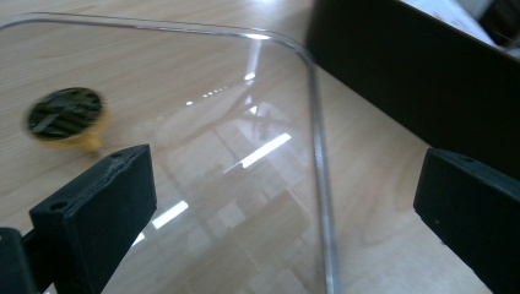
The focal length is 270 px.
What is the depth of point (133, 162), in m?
0.071
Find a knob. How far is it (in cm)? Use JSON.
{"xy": [65, 116], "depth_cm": 11.7}
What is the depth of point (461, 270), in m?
0.123
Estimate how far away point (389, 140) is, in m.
0.165
